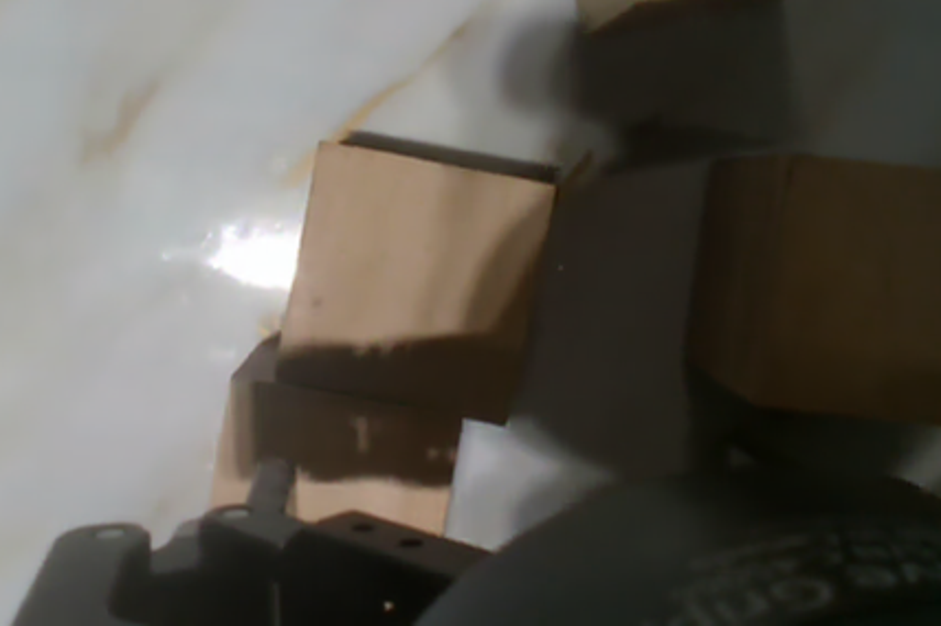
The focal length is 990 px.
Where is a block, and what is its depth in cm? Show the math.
Pixel: (858, 271)
Edge pixels: (844, 413), (870, 164)
Apparent size = √((870 - 844)² + (413 - 164)²) = 250 px
Physical size ≈ 5.9 cm
Depth = focal length · physical size / apparent size = 990 · 5.9 / 250 = 23.4 cm
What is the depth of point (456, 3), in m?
0.295
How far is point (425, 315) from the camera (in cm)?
24.1
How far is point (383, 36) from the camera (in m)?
0.296
